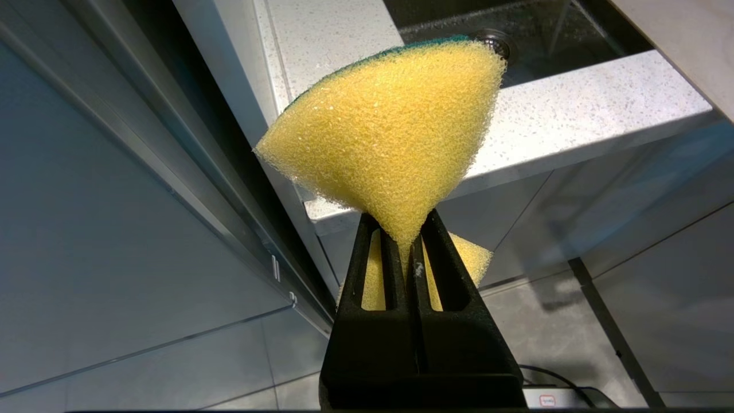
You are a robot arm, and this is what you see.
the surface at (693, 131) depth from viewpoint	464 millimetres.
proximity winner the surface at (389, 41) vs the surface at (626, 182)	The surface at (389, 41).
the surface at (536, 142) range from camera	391 millimetres.
measured depth of the surface at (467, 31)	793 millimetres.
camera-to-surface at (703, 125) distance	424 millimetres.
the surface at (221, 190) distance from lens	238 millimetres.
